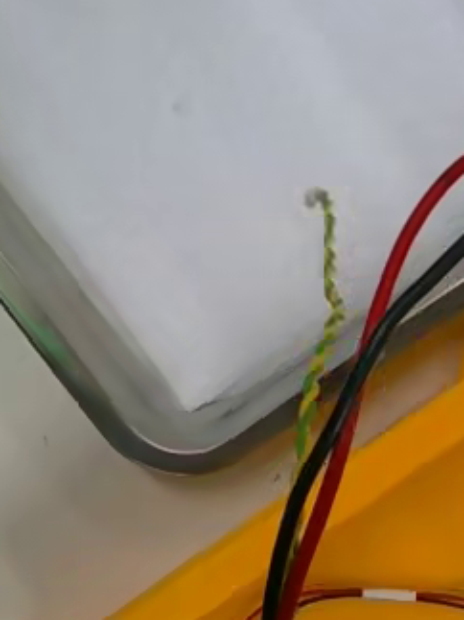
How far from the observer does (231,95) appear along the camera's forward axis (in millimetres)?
289

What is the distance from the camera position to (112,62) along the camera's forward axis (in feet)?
0.955

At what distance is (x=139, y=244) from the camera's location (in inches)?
11.75

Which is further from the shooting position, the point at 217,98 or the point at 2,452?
the point at 2,452

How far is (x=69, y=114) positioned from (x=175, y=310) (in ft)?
0.268

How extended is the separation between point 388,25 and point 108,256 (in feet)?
0.435

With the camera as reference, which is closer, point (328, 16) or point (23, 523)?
point (328, 16)

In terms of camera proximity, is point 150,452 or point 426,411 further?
point 150,452

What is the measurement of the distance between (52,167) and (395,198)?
0.425 ft

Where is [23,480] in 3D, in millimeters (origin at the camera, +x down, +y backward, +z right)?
(73, -320, -88)

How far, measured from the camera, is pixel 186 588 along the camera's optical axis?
0.248 metres

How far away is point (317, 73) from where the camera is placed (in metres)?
0.285

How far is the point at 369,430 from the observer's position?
0.306m

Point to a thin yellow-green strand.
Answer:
[336,313]

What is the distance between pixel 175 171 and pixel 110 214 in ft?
0.097

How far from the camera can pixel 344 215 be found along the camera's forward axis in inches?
11.37

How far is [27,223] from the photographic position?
300 mm

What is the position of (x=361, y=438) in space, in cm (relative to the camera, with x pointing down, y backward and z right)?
(5.3, -30.5, 5.3)
